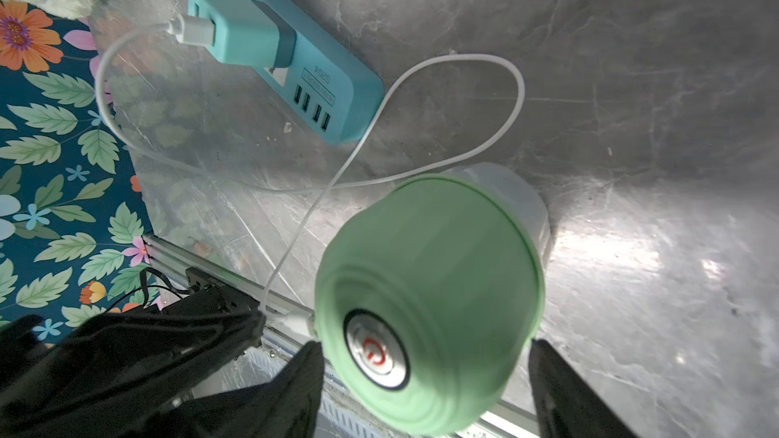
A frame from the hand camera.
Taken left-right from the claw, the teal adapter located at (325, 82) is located 6.4 centimetres left.
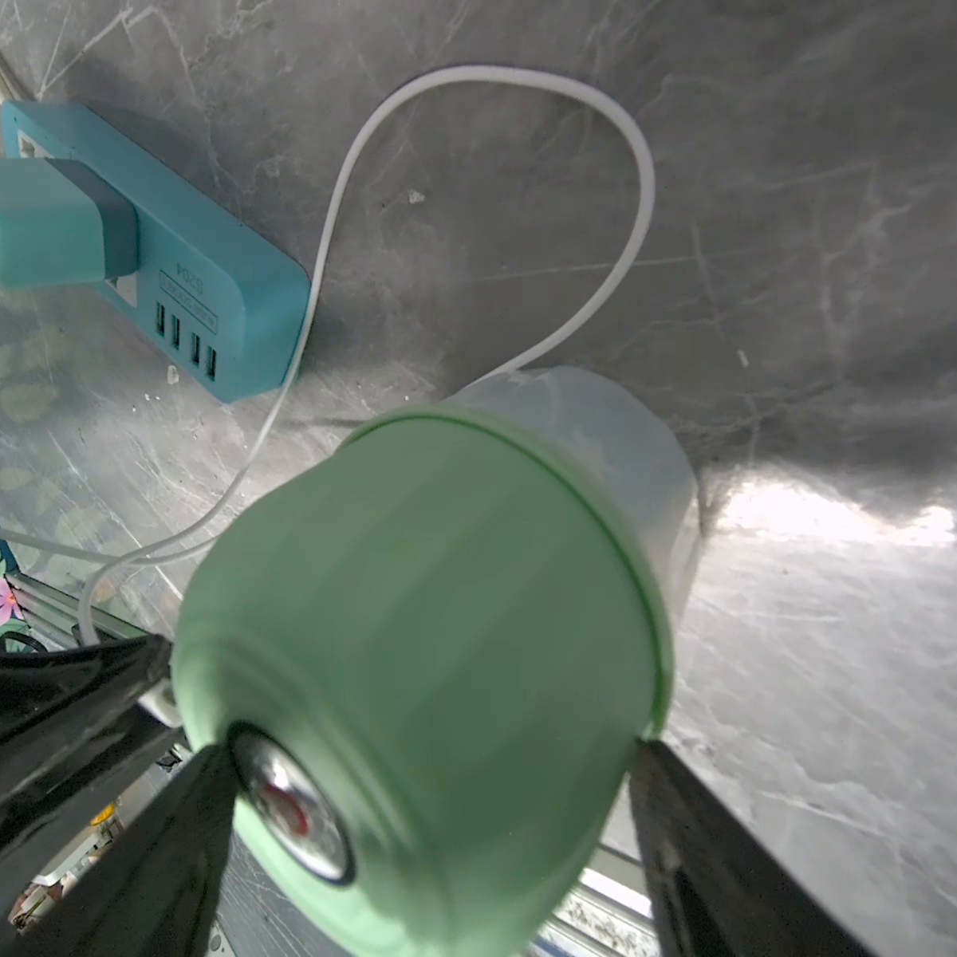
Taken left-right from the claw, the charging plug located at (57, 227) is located 12.3 centimetres left.
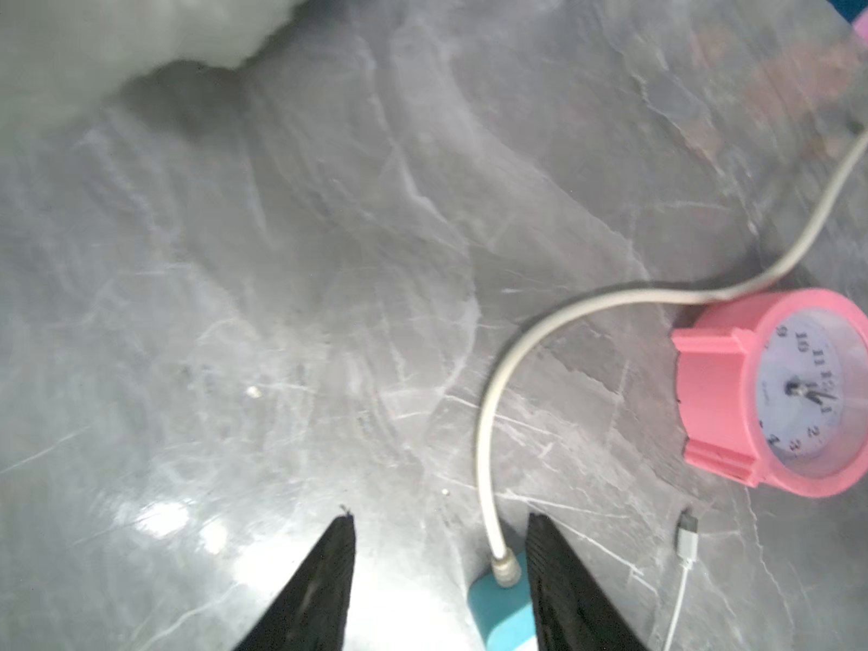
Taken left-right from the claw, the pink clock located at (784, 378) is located 18.1 centimetres right.
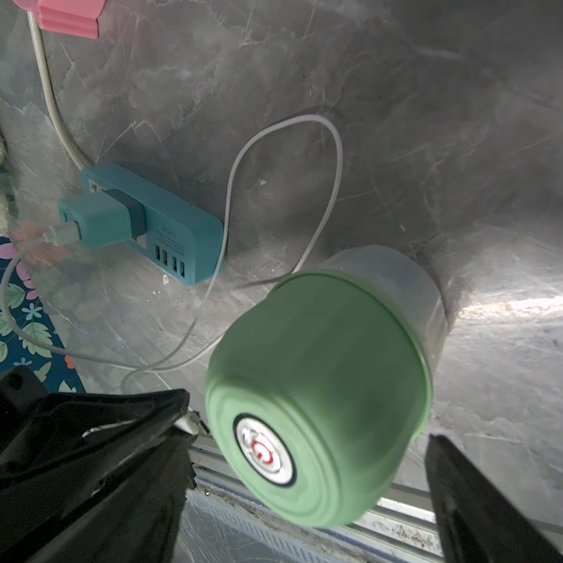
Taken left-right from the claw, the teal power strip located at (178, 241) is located 9.4 centimetres left.
